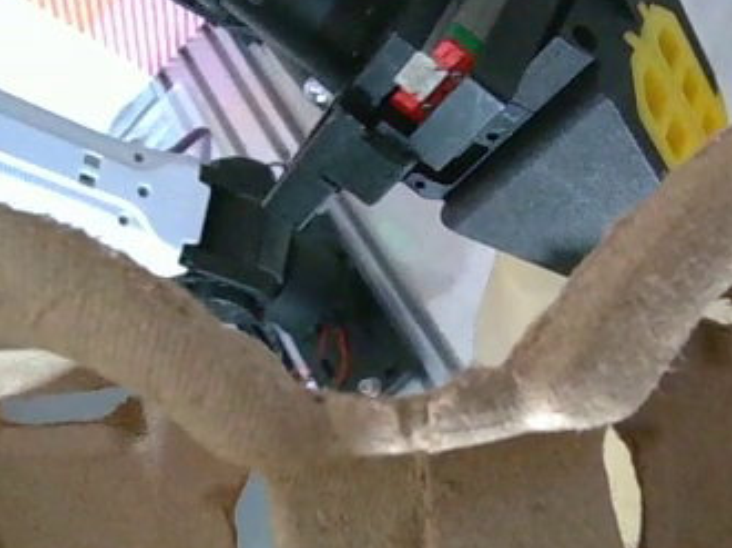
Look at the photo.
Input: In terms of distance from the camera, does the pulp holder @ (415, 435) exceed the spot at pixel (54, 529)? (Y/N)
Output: N.
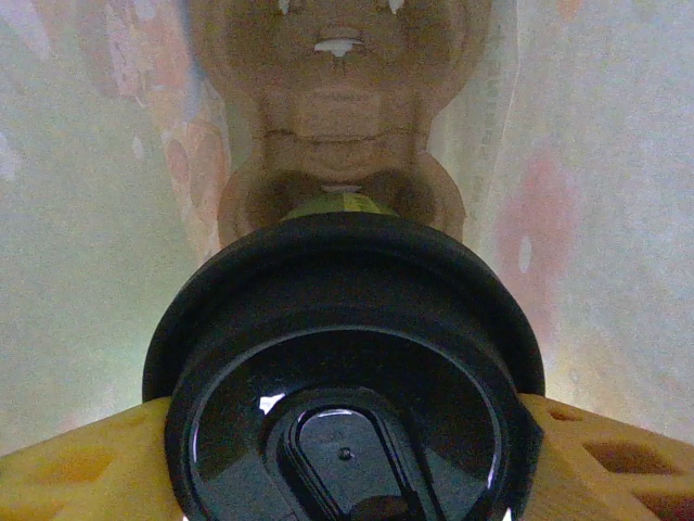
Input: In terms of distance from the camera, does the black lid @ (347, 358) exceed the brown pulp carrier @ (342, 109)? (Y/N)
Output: N.
